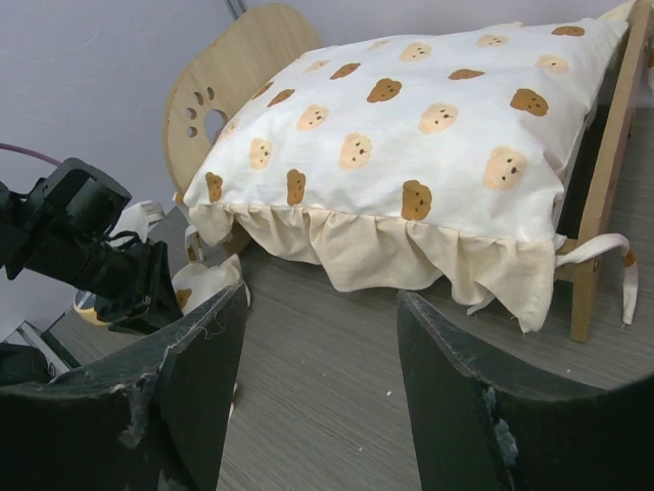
Check which of the cushion seen at (404, 113) and the pet bed seen at (250, 51) is farther from the camera.
=> the pet bed
Is the surface at (214, 115) out past 38 centimeters from the camera? Yes or no?
=> yes
Please determine whether the surface at (594, 53) is closer to the camera than the surface at (422, 26). Yes or no?
=> yes
Between the surface at (565, 387) and the surface at (170, 149), what's closest to the camera?
=> the surface at (565, 387)
What's the range from the camera to the surface at (5, 254)?
=> 40.2 centimeters
depth of the surface at (617, 423)
=> 4.2 centimeters
